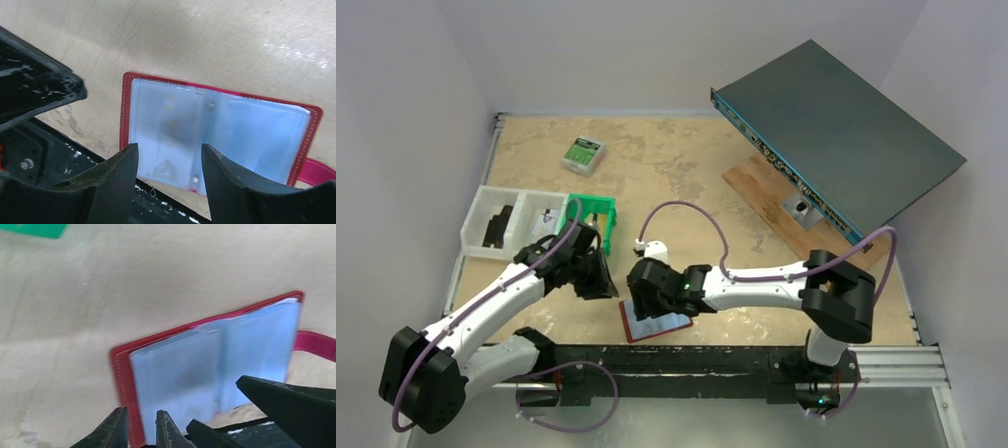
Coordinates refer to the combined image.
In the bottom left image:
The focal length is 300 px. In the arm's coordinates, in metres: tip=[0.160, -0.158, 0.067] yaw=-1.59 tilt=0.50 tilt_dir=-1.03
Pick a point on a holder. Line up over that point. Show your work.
Holder: pixel (121, 370)
Where the gripper would land: (105, 354)
Offset right in the image ≈ 0.009 m
Offset up in the image ≈ -0.014 m
Image right, in the arm's axes = (cos(yaw), sin(yaw)) = (cos(-1.59), sin(-1.59)) = (-0.019, -1.000)
Image up, in the arm's axes = (-sin(yaw), cos(yaw)) = (1.000, -0.019)
Move = offset right * image right + offset up * image up = 0.009 * (-0.019, -1.000) + (-0.014) * (1.000, -0.019) = (-0.014, -0.009) m
Target = tip + move = (0.160, -0.158) + (-0.014, -0.009) = (0.146, -0.167) m
Length of the move = sqrt((-0.014)^2 + (-0.009)^2) = 0.017 m
Lined up before moving (within 0.02 m)? 0.017 < 0.02, so yes
